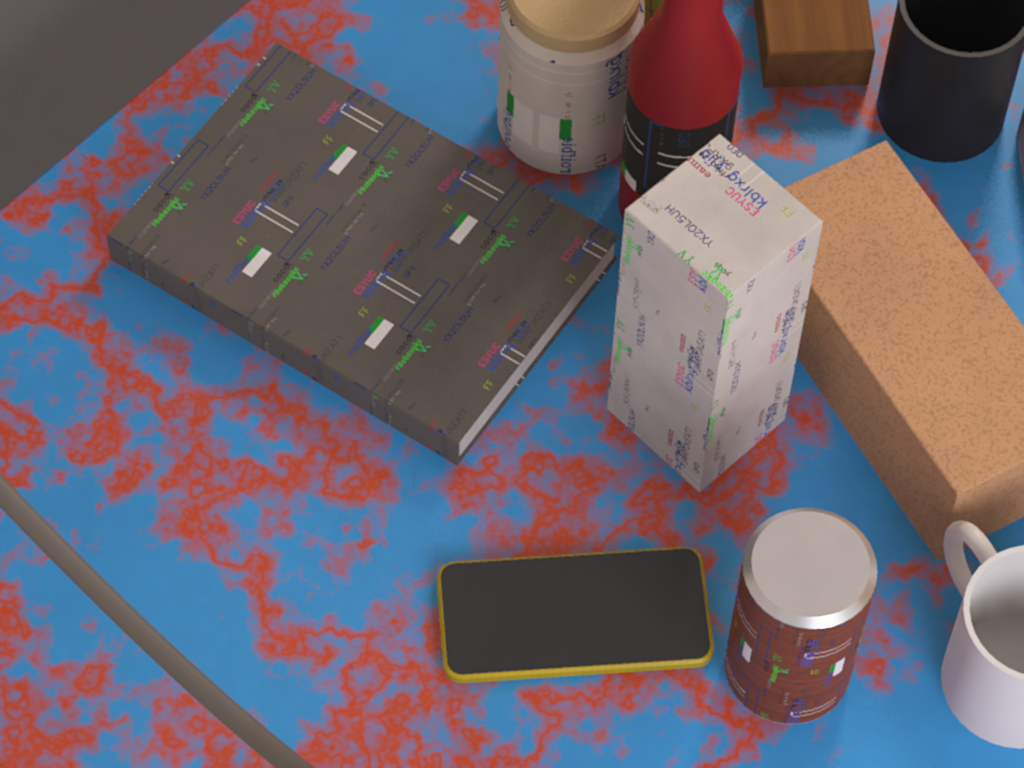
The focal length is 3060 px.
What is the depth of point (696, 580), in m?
1.62
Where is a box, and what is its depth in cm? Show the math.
Location: (710, 310)
Opposite edges: (617, 295), (801, 330)
Size in pixels = sqrt((801 - 617)^2 + (330 - 295)^2) = 187 px
Physical size: about 9.9 cm
Depth = focal length * physical size / size in pixels = 3060 * 9.9 / 187 = 162.0 cm
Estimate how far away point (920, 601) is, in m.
1.62
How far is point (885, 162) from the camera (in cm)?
167.2
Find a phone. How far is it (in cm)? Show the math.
Location: (574, 614)
Opposite edges: (440, 623), (708, 605)
Size in pixels = sqrt((708 - 440)^2 + (623 - 605)^2) = 269 px
Physical size: about 14.1 cm
Depth = focal length * physical size / size in pixels = 3060 * 14.1 / 269 = 160.4 cm
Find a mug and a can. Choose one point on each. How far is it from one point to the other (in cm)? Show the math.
Mug: at (1000, 631), depth: about 160.9 cm
Can: at (799, 615), depth: about 148.1 cm
Offset in the image plane: about 11.9 cm
Depth offset = 160.9 - 148.1 = 12.8 cm
Total distance = sqrt(offset in the image plane^2 + depth offset^2) = sqrt(11.9^2 + 12.8^2) = 17.5 cm
